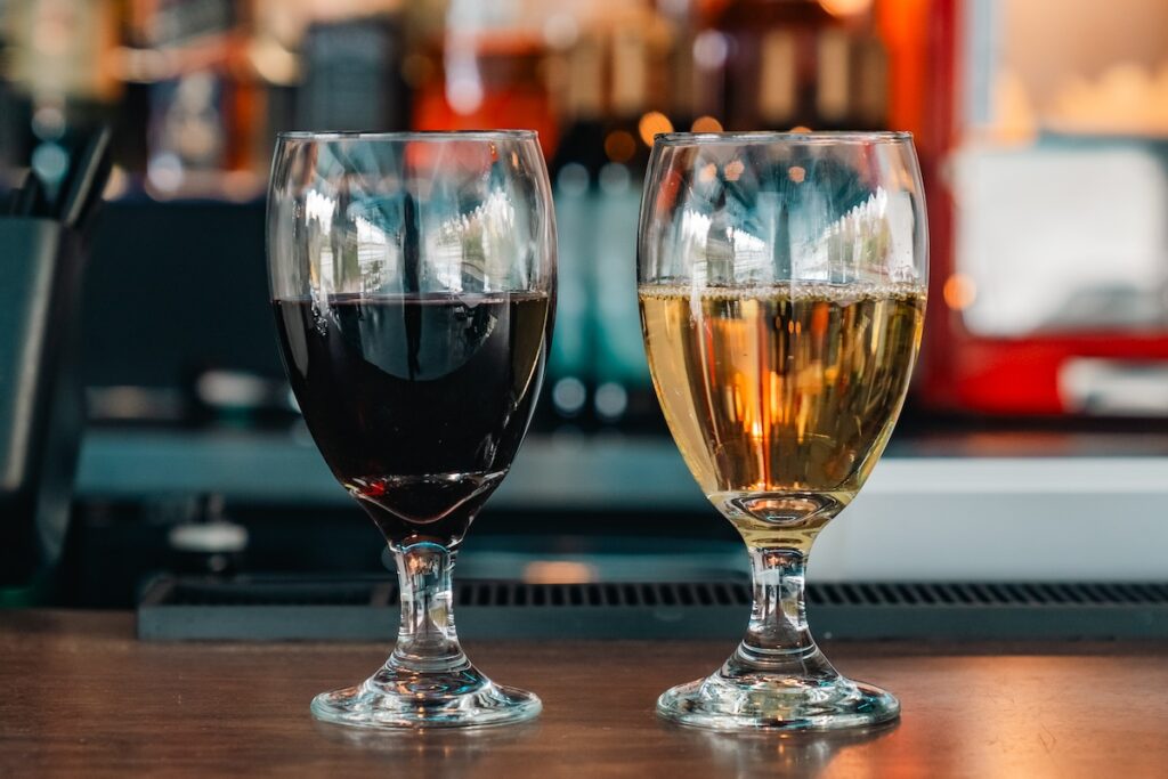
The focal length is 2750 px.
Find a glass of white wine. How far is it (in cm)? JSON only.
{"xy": [783, 375], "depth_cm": 75.8}
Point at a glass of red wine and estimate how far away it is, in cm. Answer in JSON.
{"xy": [418, 364], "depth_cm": 76.1}
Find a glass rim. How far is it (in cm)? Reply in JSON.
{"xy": [408, 135], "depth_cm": 74.9}
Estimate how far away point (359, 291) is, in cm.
75.1
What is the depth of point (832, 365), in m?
0.76
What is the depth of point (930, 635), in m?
0.89
